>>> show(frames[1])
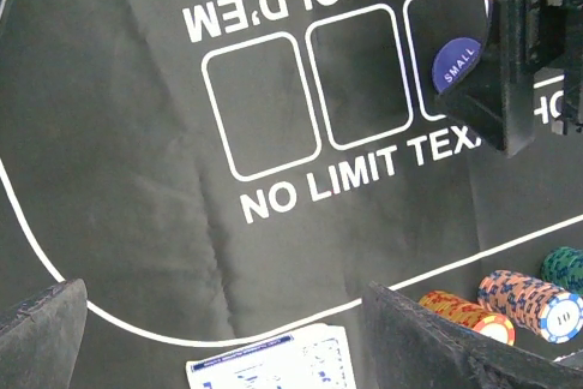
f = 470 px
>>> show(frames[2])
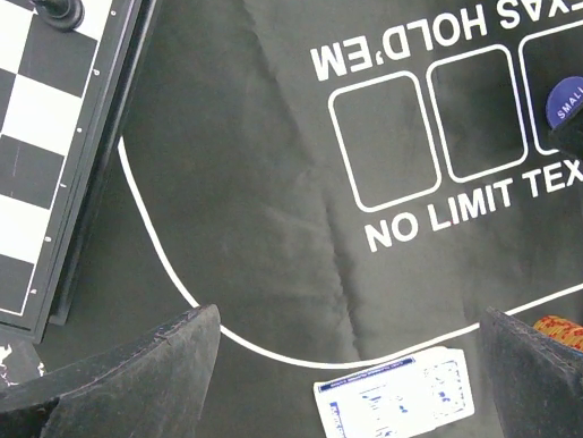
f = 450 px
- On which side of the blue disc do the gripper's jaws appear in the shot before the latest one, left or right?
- left
